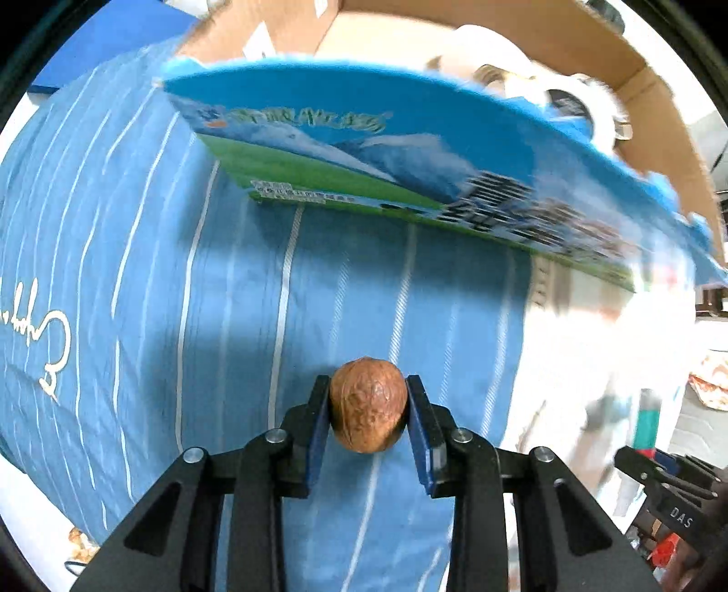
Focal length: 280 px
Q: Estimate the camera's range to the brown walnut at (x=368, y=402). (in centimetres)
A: 9.2 cm
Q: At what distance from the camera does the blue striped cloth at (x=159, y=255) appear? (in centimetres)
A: 14.1 cm
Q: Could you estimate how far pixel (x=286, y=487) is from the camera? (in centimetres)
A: 6.1 cm
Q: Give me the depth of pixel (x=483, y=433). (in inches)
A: 5.8 in
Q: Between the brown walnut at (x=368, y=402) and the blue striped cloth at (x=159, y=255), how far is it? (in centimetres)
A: 15.6 cm
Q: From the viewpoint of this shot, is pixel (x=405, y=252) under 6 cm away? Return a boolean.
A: False
